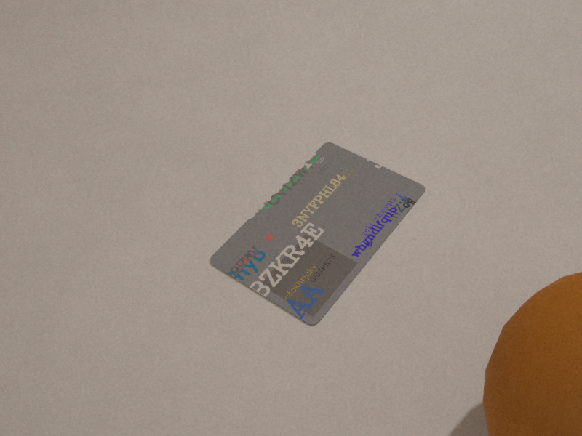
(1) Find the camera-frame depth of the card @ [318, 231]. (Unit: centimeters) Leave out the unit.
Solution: 26.5
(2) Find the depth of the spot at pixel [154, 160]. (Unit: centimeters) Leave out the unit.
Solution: 29.9
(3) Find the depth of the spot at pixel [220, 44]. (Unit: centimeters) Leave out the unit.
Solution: 35.7
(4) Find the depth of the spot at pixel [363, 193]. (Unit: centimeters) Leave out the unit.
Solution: 27.8
